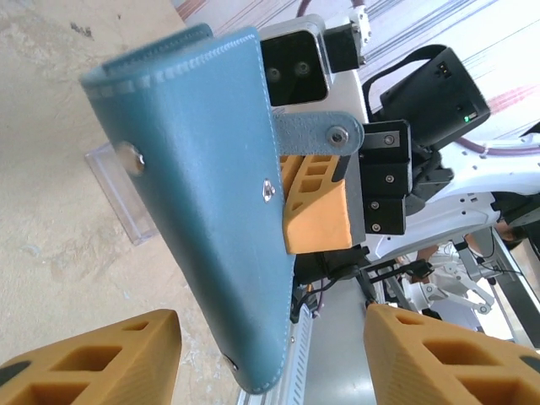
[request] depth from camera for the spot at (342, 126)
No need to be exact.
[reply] 140 millimeters
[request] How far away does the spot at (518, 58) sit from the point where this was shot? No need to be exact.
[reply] 650 millimeters
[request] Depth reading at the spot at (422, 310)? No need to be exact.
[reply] 1431 millimeters
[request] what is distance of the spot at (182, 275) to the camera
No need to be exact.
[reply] 374 millimeters
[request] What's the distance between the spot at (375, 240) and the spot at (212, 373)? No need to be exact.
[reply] 301 millimeters
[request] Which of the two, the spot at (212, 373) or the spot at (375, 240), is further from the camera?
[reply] The spot at (375, 240)
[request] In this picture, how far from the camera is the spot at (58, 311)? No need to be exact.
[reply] 247 millimeters
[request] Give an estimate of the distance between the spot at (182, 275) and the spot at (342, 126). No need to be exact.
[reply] 291 millimeters
